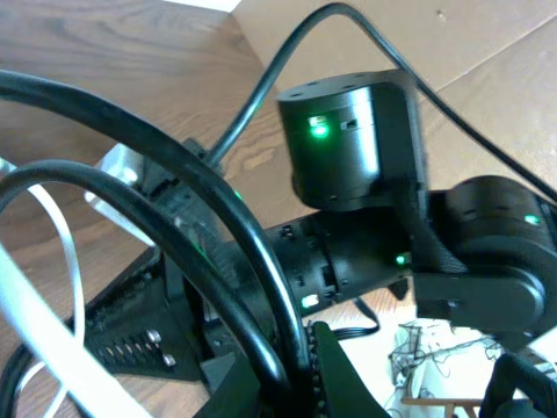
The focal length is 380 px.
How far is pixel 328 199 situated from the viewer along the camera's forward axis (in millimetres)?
184

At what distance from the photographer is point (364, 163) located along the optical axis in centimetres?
17.3

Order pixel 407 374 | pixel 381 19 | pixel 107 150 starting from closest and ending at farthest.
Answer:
pixel 107 150
pixel 381 19
pixel 407 374

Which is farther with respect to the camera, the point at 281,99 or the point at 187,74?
the point at 187,74

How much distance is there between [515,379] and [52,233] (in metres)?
2.153

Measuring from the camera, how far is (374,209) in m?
0.202

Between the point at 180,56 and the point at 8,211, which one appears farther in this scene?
the point at 180,56

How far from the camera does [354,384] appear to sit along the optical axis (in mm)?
63

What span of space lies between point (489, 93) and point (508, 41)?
91mm

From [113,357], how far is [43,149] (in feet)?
1.000

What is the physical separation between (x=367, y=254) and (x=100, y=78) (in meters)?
0.473

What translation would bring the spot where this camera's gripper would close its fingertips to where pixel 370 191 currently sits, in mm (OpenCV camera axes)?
(41, -43, 83)

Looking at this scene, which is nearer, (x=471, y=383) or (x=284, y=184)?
(x=284, y=184)

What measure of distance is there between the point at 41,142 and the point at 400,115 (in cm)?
40.5

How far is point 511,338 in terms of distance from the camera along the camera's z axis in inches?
6.97

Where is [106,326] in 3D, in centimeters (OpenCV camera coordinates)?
(-8.9, 6.1, 19.8)

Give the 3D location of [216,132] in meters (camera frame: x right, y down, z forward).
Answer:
(-0.106, -0.131, 0.654)

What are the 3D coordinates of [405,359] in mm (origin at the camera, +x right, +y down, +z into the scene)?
(853, 1007, 2478)

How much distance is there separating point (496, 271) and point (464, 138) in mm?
650

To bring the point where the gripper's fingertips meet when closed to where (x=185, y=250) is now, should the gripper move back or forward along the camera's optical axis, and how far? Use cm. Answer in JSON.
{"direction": "back", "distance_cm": 1.7}

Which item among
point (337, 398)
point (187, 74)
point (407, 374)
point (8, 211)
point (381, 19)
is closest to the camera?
point (337, 398)

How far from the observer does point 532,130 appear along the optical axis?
67.1 cm

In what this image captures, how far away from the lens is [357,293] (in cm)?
20.4

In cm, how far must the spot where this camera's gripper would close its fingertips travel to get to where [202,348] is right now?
10.4

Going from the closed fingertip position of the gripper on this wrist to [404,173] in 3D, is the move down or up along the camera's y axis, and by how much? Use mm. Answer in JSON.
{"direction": "up", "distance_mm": 50}

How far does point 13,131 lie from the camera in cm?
40.1

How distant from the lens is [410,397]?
231.9cm
